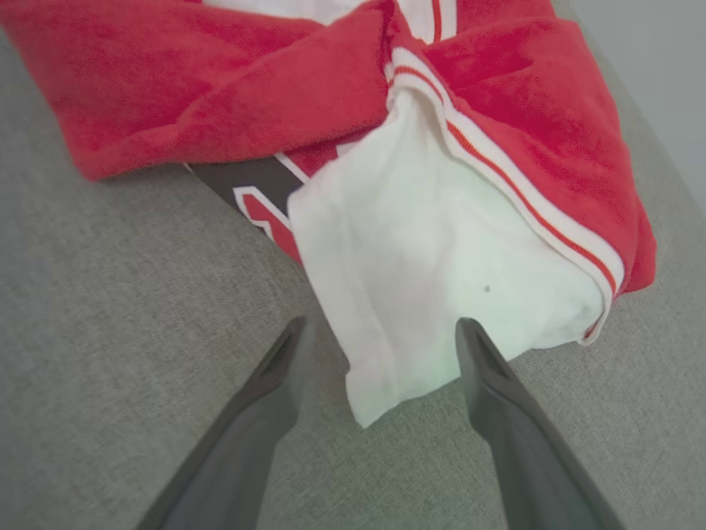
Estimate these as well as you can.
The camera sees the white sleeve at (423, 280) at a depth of 4.6 inches.
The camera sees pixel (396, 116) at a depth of 4.4 inches.
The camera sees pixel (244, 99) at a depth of 4.2 inches.
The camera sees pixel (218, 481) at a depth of 2.5 inches.
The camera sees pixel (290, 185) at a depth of 4.9 inches.
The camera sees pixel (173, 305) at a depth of 5.4 inches.
